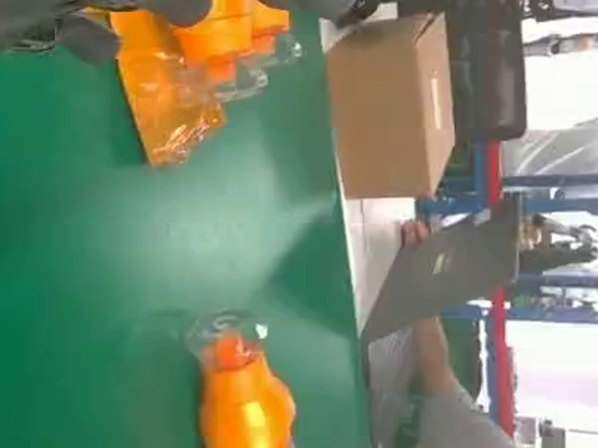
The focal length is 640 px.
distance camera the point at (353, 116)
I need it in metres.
Approx. 0.823 m

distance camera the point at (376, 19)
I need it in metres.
Approx. 0.949 m

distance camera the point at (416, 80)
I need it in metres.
Approx. 0.790 m

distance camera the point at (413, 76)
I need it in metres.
Approx. 0.788 m

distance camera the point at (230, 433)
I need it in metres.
Approx. 0.464 m

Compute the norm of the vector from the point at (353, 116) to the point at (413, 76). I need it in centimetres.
Approx. 9.0 cm

